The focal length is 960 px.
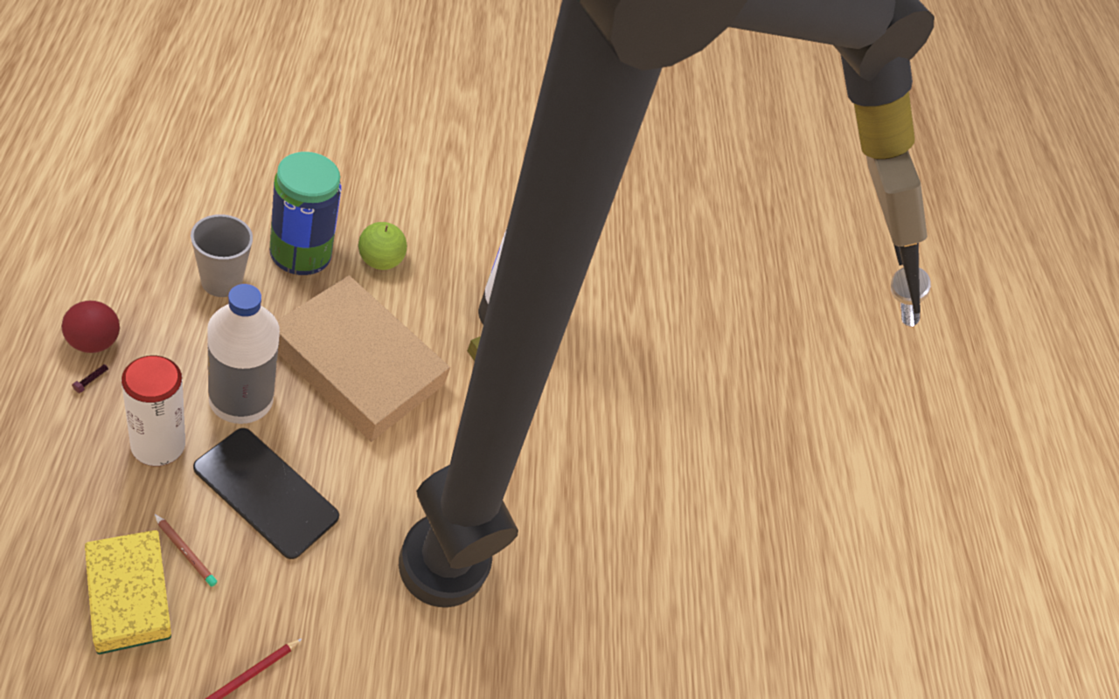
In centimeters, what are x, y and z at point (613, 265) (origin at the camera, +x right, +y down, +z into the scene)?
(7.5, -11.8, 134.7)

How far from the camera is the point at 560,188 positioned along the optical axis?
0.510 metres

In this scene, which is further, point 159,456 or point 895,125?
point 159,456

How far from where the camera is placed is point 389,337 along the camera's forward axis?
1.123 meters

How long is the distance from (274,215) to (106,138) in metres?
0.286

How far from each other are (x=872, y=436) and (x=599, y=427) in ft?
1.283

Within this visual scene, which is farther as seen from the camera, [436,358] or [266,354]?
[436,358]

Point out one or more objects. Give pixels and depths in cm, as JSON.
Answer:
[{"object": "can", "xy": [154, 409], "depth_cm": 90.7}, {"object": "box", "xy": [359, 356], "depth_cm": 109.6}]

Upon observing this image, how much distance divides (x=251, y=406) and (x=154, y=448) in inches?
4.22

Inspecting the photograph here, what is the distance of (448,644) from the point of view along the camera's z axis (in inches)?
38.46

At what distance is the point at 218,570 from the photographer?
95.5 cm

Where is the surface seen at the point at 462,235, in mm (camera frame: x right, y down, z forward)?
(-131, -154, 1299)

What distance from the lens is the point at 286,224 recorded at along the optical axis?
1.113 m

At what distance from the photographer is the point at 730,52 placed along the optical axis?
5.676 ft

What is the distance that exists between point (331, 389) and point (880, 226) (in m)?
0.949

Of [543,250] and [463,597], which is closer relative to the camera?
[543,250]

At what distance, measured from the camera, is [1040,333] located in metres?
1.524

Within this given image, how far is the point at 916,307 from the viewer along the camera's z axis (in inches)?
37.89
